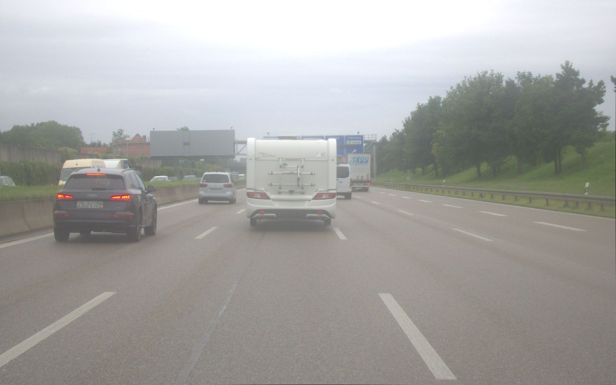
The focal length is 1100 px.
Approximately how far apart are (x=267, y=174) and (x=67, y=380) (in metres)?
20.4

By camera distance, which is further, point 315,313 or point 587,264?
point 587,264

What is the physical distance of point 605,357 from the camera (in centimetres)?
930

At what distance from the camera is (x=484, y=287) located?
15356 millimetres

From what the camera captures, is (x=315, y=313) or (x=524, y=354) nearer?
(x=524, y=354)

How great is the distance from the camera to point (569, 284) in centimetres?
1590

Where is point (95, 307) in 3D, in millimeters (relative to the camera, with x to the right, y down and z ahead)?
(-2401, 1346, 12545)

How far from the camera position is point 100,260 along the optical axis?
62.7ft

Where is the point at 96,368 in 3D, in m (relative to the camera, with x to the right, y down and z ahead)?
(-1.68, 1.43, 8.81)

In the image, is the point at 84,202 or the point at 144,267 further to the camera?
the point at 84,202

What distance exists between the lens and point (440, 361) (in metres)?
9.15

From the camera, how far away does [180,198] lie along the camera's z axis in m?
58.4

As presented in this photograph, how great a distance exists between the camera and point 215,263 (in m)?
18.9

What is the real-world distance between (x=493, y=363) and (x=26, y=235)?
62.2 feet

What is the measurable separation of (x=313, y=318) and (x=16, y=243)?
13.3 m

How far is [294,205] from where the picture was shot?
28.6m

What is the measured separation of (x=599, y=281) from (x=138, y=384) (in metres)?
10.1

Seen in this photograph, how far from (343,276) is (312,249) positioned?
6.00 m

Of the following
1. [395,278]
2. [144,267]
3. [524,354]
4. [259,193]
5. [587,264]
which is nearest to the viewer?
[524,354]

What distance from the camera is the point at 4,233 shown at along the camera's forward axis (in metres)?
24.6

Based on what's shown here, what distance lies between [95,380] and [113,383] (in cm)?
16

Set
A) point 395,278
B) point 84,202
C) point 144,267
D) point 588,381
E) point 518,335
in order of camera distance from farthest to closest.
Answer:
point 84,202 > point 144,267 > point 395,278 > point 518,335 > point 588,381

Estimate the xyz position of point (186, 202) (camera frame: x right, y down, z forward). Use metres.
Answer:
(-6.14, 0.71, 56.39)
